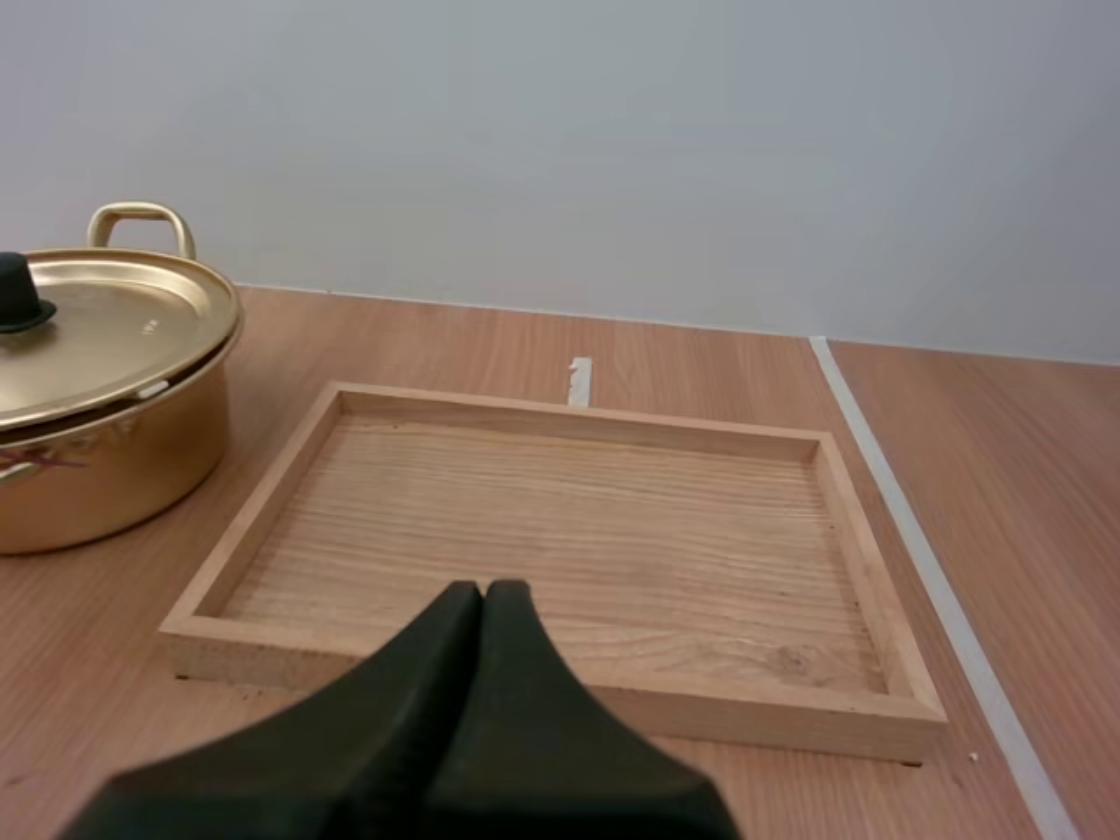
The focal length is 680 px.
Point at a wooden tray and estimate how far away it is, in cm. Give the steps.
Position in the image: (702, 564)
Opposite edges: (228, 530), (898, 600)
Size in pixels = sqrt((898 - 228)^2 + (600 - 530)^2) = 674 px
True size: about 25.9 cm
Distance from the camera = focal length * true size / size in pixels = 680 * 25.9 / 674 = 26.1 cm
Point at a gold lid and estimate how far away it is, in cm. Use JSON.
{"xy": [142, 314], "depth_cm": 30.0}
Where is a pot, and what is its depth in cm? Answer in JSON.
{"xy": [114, 410], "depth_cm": 24.5}
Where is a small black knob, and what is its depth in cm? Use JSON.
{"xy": [25, 310], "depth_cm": 27.2}
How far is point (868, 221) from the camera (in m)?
0.431
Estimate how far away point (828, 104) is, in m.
0.392
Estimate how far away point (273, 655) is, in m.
0.225
